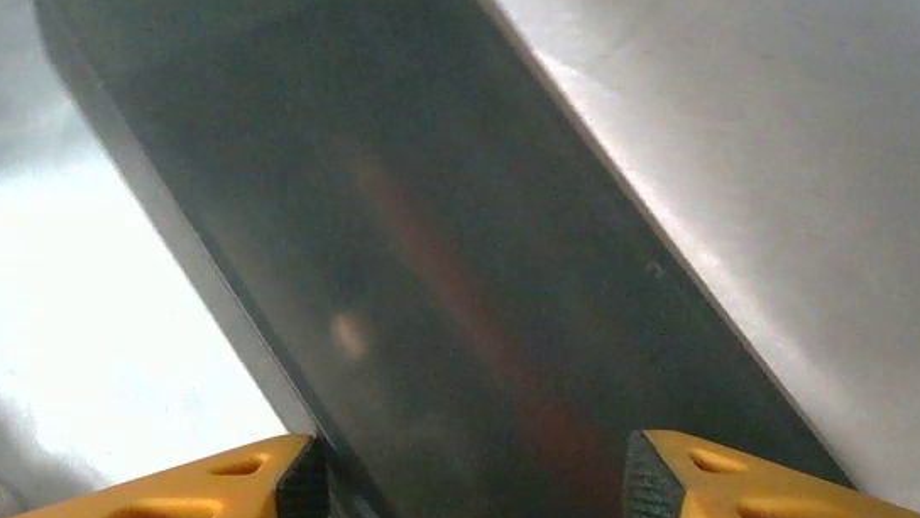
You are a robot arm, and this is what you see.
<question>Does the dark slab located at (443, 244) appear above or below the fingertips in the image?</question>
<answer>In the image, the dark slab located at (443, 244) is above the fingertips.</answer>
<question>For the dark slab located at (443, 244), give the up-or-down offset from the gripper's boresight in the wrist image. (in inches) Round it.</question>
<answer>Move 1 in up.</answer>
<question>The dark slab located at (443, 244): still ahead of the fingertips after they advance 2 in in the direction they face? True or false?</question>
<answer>False</answer>
